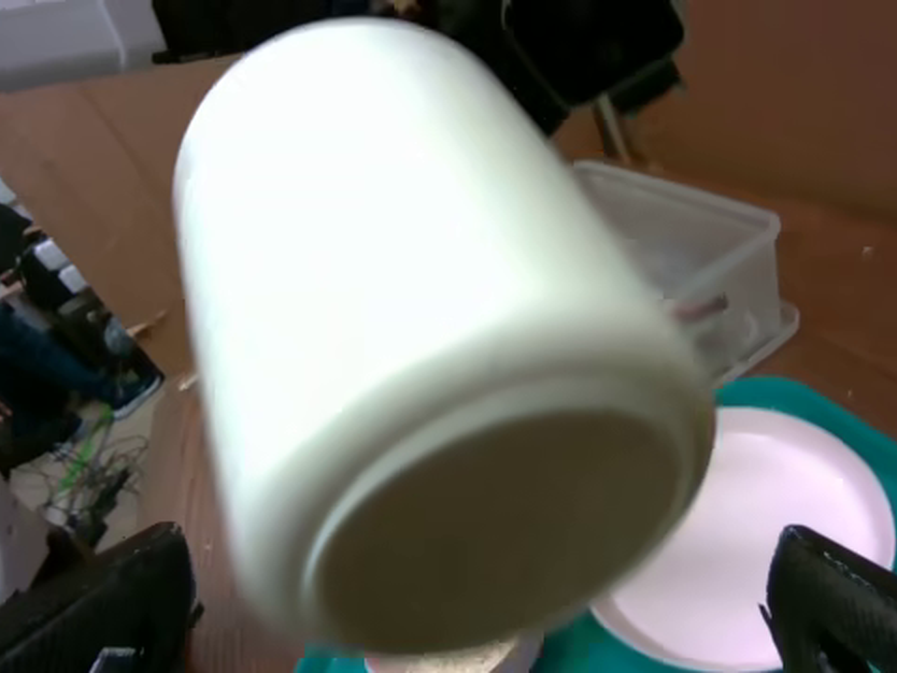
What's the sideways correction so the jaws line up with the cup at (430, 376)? 0.4 cm to the left
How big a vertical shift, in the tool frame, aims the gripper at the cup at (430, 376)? 4.3 cm up
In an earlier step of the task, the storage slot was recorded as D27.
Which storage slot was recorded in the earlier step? D27
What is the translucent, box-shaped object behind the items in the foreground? It is a clear plastic container.
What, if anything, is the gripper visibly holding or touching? Nothing that can be clearly seen
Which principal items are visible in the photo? White cup, pale plate, teal tray, clear plastic container
